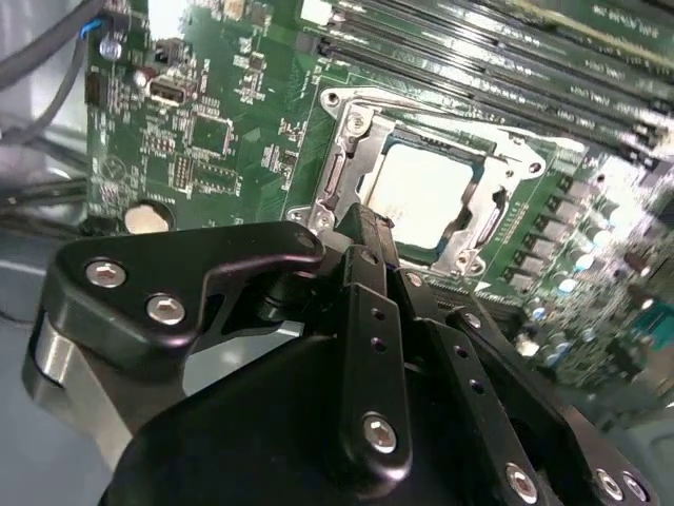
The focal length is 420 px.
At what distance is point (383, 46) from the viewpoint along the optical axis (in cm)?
16.0

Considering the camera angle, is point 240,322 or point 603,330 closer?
point 240,322

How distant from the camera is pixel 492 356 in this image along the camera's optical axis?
4.21 inches

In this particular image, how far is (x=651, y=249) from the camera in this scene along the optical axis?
0.683ft

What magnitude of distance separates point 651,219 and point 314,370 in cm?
20.3

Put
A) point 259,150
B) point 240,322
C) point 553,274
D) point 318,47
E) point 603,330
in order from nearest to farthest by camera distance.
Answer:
point 240,322
point 318,47
point 259,150
point 553,274
point 603,330

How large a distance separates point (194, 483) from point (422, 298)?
0.079 metres

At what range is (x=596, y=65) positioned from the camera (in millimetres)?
163

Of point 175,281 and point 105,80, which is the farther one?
point 105,80

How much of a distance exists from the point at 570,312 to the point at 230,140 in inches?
7.91

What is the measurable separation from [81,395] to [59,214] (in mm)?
184

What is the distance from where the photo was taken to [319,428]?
0.068 m

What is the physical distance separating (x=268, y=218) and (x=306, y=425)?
14.3 centimetres

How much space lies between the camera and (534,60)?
162 millimetres

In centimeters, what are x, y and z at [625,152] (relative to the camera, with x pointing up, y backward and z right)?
(4.2, -17.6, 12.4)

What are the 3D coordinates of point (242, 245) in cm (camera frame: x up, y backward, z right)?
(0.1, -9.7, -2.1)

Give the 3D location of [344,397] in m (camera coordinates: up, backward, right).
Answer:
(-0.023, -0.066, 0.001)

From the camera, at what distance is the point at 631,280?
21.8cm

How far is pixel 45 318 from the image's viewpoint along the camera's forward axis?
6.9cm

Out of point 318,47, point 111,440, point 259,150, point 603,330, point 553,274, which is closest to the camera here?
point 111,440

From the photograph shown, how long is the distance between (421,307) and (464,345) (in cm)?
1.7

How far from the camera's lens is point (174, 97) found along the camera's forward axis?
159mm

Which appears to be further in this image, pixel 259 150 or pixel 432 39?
pixel 259 150
